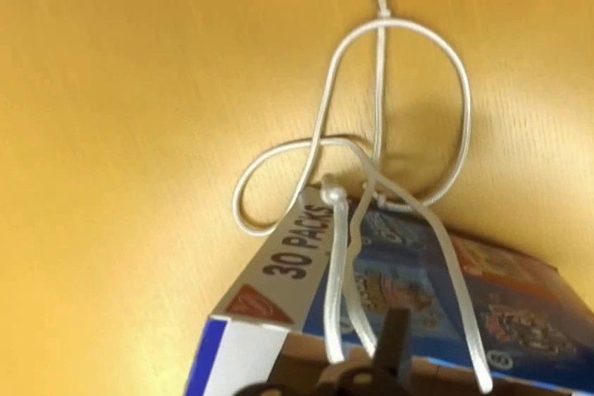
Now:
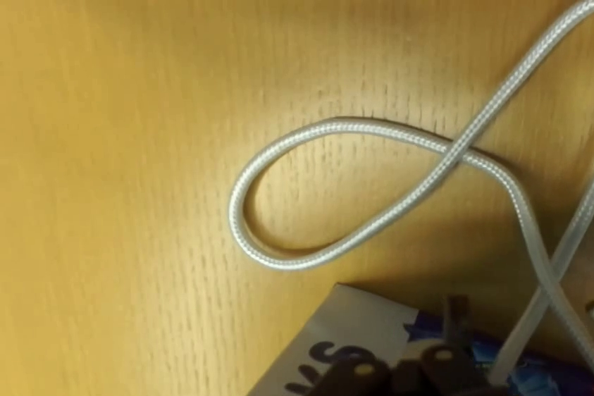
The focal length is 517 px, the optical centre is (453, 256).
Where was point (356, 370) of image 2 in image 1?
on the gripper
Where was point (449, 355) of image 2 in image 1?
on the gripper
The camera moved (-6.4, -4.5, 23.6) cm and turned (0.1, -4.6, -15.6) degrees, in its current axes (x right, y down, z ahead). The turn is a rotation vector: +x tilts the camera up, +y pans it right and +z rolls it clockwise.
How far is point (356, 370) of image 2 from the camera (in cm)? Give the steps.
Match in image 1: it moves with the camera, so can't triangulate
Depth by eye ≈ 11.5 cm
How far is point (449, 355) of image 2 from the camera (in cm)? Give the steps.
Match in image 1: it moves with the camera, so can't triangulate
Depth by eye ≈ 12.4 cm
